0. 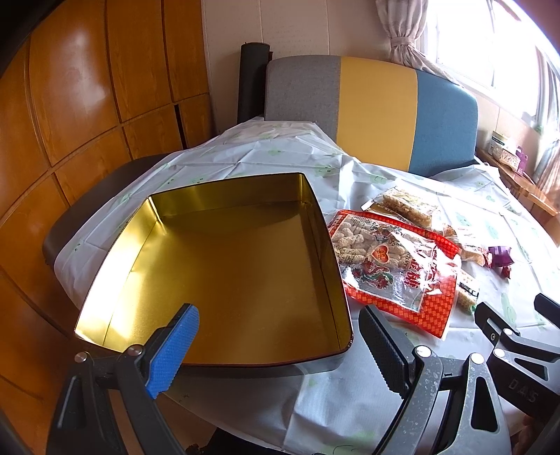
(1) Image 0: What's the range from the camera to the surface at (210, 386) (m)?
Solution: 0.162
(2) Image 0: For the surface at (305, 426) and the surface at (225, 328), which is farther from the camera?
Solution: surface at (225, 328)
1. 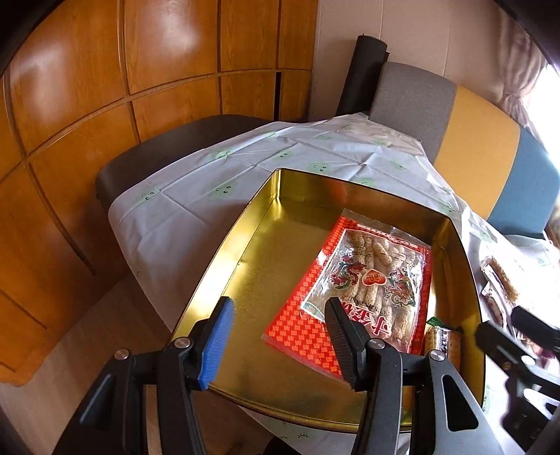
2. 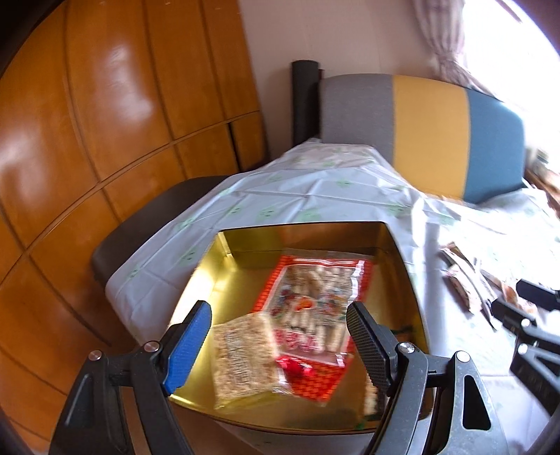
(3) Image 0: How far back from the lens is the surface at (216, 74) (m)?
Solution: 1.060
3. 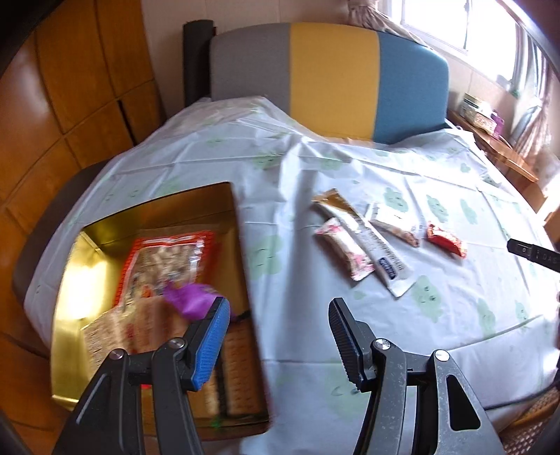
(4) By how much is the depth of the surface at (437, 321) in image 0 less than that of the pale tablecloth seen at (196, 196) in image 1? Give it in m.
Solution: 0.157
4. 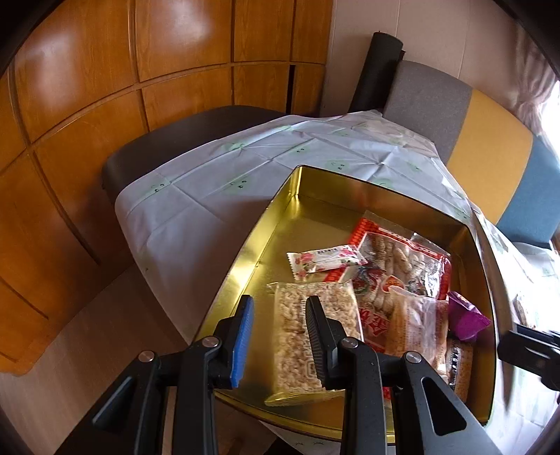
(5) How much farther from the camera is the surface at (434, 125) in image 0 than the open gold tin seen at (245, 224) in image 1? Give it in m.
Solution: 0.451
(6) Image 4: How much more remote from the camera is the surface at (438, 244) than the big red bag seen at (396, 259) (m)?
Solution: 0.035
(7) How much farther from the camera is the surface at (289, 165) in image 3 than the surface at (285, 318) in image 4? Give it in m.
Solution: 0.177
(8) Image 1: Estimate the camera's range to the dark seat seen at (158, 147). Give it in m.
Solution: 0.490
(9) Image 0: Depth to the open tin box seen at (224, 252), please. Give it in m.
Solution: 0.278
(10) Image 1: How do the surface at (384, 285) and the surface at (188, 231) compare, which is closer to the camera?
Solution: surface at (384, 285)
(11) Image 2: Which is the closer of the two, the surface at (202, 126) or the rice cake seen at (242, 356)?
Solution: rice cake seen at (242, 356)
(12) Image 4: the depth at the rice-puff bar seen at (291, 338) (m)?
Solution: 0.159
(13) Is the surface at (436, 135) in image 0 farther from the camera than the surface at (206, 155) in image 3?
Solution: Yes.
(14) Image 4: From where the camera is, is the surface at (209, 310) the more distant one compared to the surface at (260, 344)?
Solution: No.
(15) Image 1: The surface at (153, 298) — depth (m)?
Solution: 0.215
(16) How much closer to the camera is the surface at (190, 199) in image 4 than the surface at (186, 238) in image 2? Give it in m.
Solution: 0.159
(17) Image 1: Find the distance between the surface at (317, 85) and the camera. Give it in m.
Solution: 1.116
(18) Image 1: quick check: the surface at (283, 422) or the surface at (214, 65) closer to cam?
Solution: surface at (283, 422)
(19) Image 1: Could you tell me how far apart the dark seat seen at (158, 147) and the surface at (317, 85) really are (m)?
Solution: 1.156
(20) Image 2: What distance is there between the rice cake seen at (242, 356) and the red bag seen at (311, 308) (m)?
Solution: 0.098
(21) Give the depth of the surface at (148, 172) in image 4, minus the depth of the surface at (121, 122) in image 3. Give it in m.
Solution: -0.402
